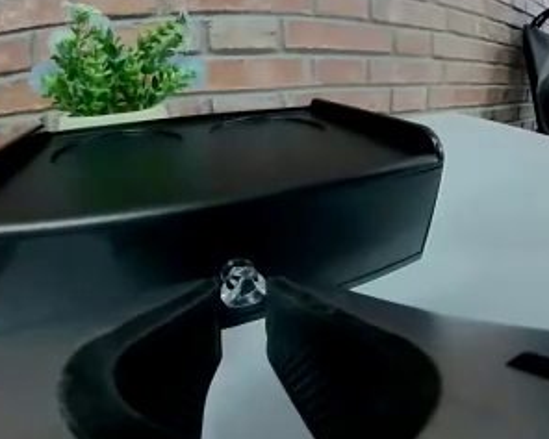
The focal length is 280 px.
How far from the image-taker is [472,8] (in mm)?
513

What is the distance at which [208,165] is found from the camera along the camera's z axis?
135mm

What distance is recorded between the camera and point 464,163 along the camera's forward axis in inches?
13.23

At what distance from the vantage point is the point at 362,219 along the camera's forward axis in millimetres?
142

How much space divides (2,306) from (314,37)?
1.637 feet

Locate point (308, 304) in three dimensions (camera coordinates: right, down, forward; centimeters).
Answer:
(1.0, 2.6, 8.7)

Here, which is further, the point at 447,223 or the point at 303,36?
the point at 303,36

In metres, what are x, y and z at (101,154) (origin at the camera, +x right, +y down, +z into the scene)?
(-0.103, -0.035, 0.145)

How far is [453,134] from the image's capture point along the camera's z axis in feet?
1.49

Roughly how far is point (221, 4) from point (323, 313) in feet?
1.38

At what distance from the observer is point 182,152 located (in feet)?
0.49

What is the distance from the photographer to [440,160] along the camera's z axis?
145 mm

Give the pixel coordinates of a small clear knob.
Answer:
(243, 284)

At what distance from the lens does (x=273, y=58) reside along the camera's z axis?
39.4cm

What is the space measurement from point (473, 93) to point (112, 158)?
2.836ft

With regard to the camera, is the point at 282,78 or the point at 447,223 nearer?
the point at 447,223

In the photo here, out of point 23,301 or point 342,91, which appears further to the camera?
point 342,91

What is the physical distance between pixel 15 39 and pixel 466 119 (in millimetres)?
856
